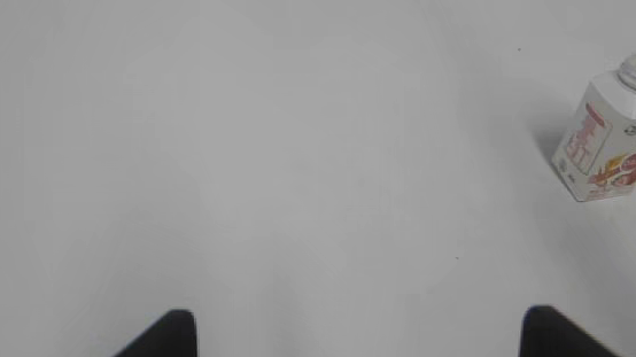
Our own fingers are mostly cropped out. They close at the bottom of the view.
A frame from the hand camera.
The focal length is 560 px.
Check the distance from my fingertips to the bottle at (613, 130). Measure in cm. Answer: ~36.7 cm.
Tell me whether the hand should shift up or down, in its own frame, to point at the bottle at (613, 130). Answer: Down.
